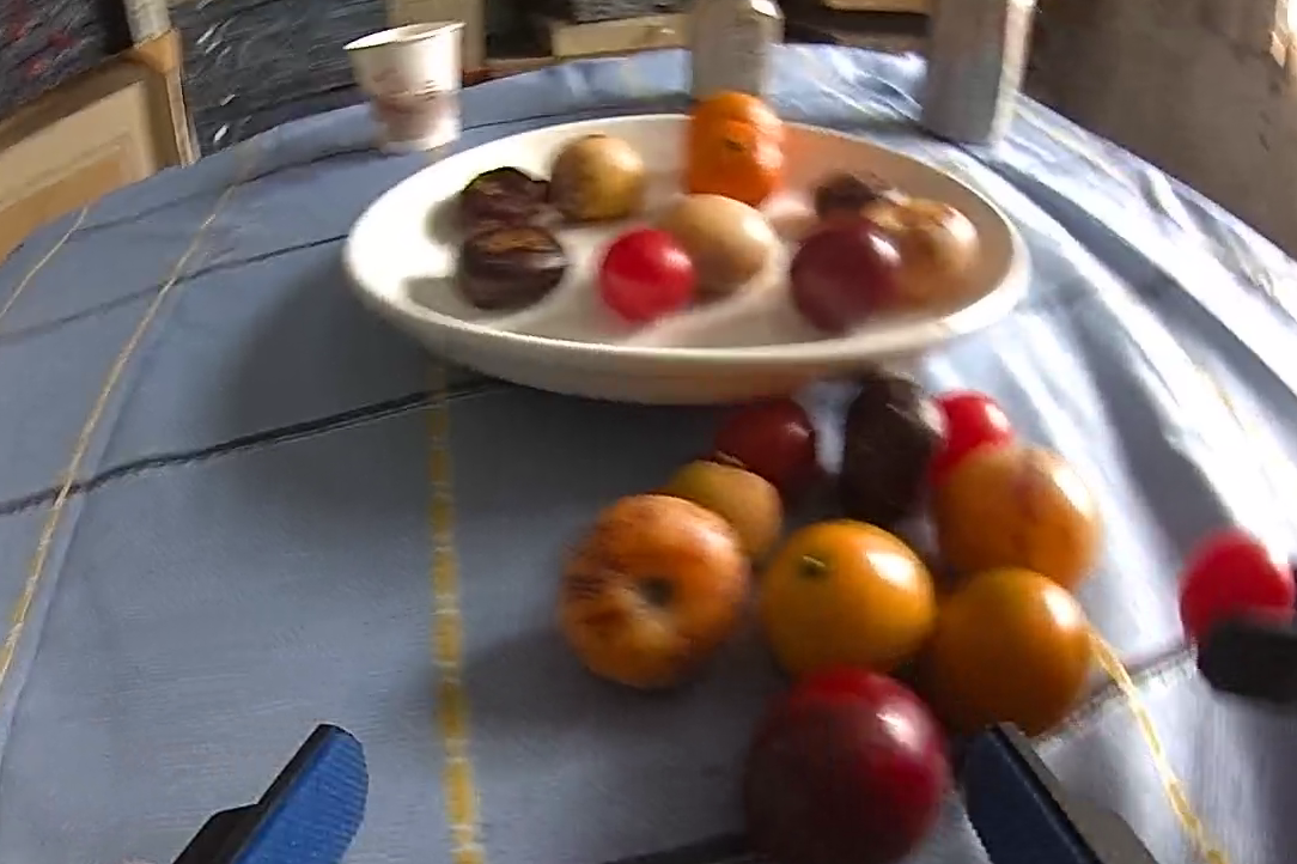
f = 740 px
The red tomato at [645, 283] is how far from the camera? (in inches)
The red tomato at [645, 283] sits about 9 in away.

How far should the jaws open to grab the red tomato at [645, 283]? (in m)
Just about 0.03 m.

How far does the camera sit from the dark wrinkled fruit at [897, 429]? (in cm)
Roughly 17 cm.

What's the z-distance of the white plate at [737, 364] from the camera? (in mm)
Depth: 175 mm.

